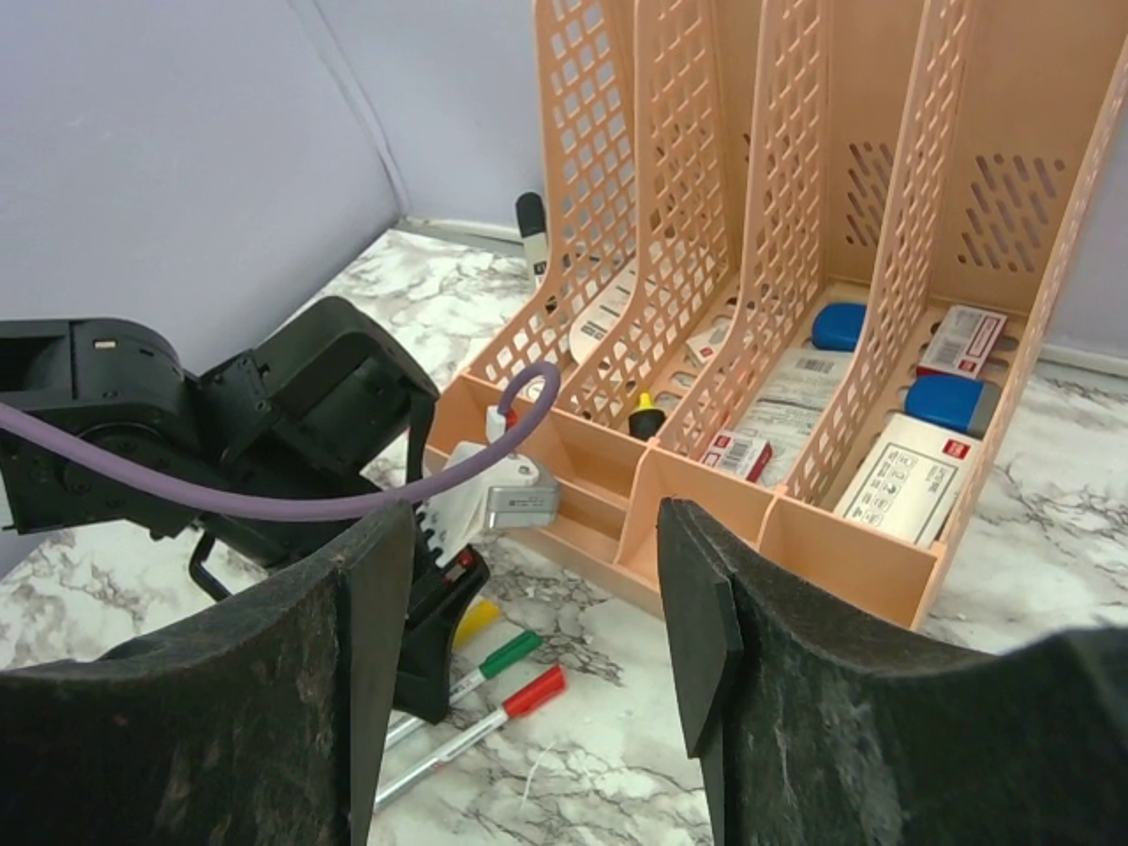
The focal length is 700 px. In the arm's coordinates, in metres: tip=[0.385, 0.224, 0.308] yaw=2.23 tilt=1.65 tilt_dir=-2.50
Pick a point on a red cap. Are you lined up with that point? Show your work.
Red cap: at (550, 686)
Going straight down, the gripper lands at: (693, 841)
Offset right in the picture ≈ -0.072 m
Offset up in the picture ≈ 0.086 m
Picture right, in the arm's axes = (cos(yaw), sin(yaw)) = (cos(2.23), sin(2.23)) = (-0.612, 0.790)
Picture up, in the arm's axes = (-sin(yaw), cos(yaw)) = (-0.790, -0.612)
Move = offset right * picture right + offset up * picture up = -0.072 * (-0.612, 0.790) + 0.086 * (-0.790, -0.612) = (-0.024, -0.110) m
New position = tip + move = (0.385, 0.224) + (-0.024, -0.110) = (0.361, 0.114) m
Length of the move = sqrt((-0.024)^2 + (-0.110)^2) = 0.113 m
Lined up (within 0.02 m)? 0.113 >= 0.02, so no
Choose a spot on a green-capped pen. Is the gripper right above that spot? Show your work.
Green-capped pen: at (526, 642)
Going straight down, the gripper lands at: (693, 841)
Offset right in the picture ≈ -0.088 m
Offset up in the picture ≈ 0.118 m
Picture right, in the arm's axes = (cos(yaw), sin(yaw)) = (cos(2.23), sin(2.23)) = (-0.612, 0.790)
Picture up, in the arm's axes = (-sin(yaw), cos(yaw)) = (-0.790, -0.612)
Move = offset right * picture right + offset up * picture up = -0.088 * (-0.612, 0.790) + 0.118 * (-0.790, -0.612) = (-0.039, -0.142) m
New position = tip + move = (0.385, 0.224) + (-0.039, -0.142) = (0.346, 0.082) m
Length of the move = sqrt((-0.039)^2 + (-0.142)^2) = 0.147 m
Lined up (within 0.02 m)? 0.147 >= 0.02, so no
